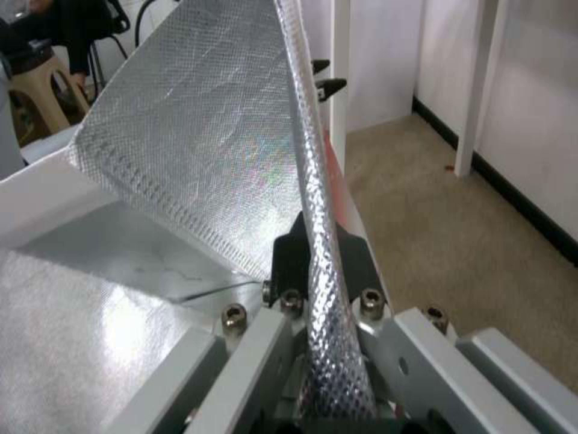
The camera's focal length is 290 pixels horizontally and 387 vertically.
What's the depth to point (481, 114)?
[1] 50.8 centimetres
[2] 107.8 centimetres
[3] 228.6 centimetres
[2] 107.8 centimetres
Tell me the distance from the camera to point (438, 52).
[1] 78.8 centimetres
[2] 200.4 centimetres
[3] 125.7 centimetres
[3] 125.7 centimetres
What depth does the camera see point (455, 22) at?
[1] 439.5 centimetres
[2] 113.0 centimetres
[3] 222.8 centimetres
[2] 113.0 centimetres
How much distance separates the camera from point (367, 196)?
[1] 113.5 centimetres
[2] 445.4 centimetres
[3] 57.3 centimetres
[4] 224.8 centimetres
[1] 113.5 centimetres
